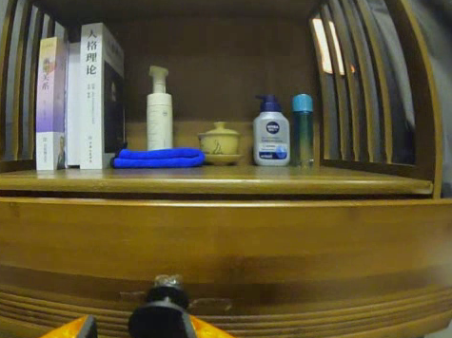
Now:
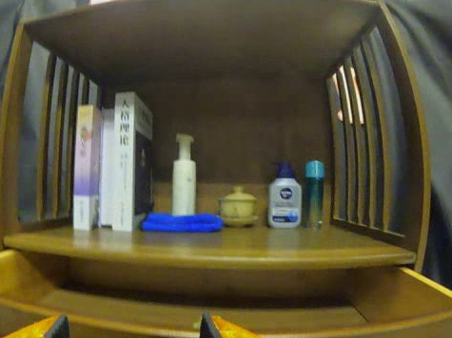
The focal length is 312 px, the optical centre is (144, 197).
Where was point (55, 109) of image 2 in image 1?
[16, 48]
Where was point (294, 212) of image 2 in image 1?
[282, 148]
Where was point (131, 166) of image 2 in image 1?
[100, 98]
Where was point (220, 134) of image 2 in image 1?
[197, 74]
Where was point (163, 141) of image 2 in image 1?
[135, 81]
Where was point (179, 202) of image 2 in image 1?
[154, 138]
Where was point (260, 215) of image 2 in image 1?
[244, 153]
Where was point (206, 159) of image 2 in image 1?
[183, 98]
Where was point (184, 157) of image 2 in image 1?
[158, 90]
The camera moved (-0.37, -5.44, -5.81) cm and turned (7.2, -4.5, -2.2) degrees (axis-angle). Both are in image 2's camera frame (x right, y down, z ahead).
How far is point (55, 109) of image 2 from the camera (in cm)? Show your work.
In image 1: (16, 48)
Lens distortion: too large to triangulate
Depth ~ 55.4 cm
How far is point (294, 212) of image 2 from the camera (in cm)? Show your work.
In image 1: (282, 148)
Lens distortion: too large to triangulate
Depth ~ 54.1 cm
